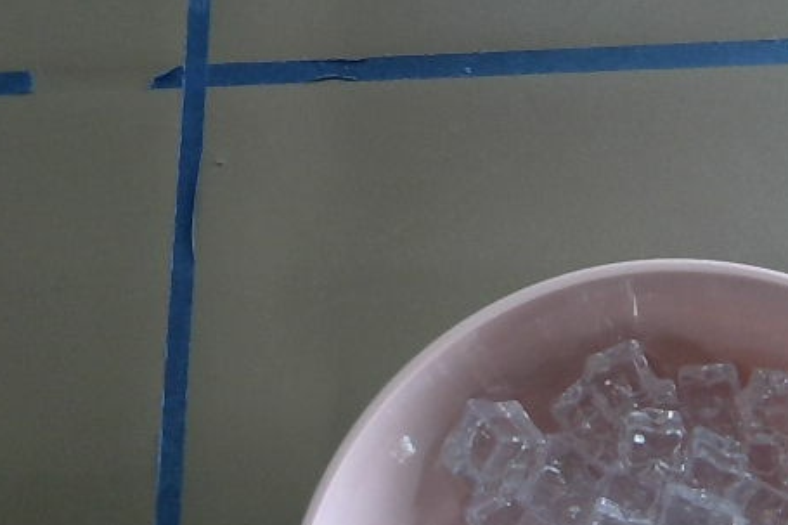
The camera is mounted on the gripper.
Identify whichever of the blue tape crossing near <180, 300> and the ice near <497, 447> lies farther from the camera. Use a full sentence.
Checking the blue tape crossing near <180, 300> against the ice near <497, 447>, the farther from the camera turns out to be the blue tape crossing.
